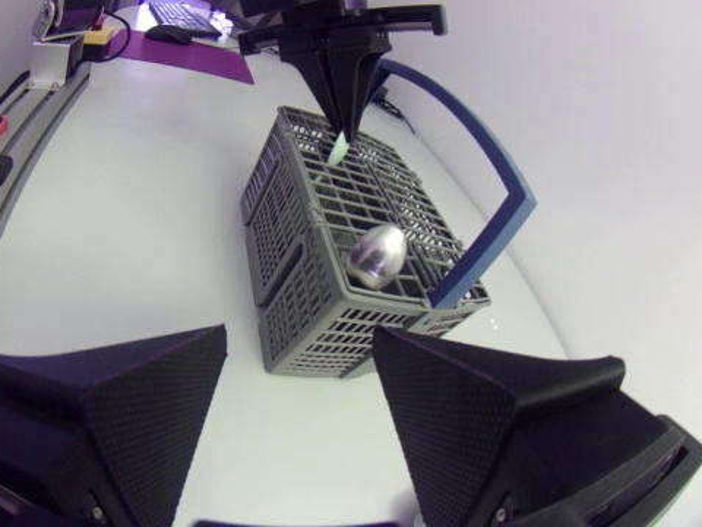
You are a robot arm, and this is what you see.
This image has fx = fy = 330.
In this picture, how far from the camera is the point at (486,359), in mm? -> 69 millimeters
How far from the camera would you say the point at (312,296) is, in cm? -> 20.2 centimeters
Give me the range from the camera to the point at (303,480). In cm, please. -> 20.0 centimeters
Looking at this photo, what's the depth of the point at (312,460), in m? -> 0.214 meters
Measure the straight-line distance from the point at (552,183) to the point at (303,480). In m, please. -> 0.752 meters
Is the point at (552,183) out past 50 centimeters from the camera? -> Yes
